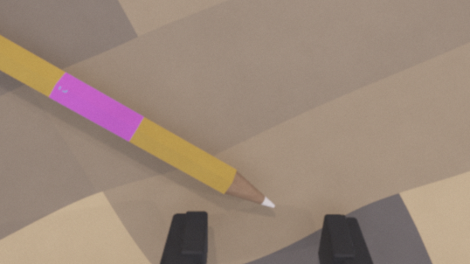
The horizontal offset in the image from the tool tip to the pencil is 0.04 m to the left.
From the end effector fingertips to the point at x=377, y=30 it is 0.07 m.
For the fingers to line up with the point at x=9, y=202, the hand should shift 0.08 m to the left.
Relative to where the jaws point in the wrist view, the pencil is 0.04 m up.
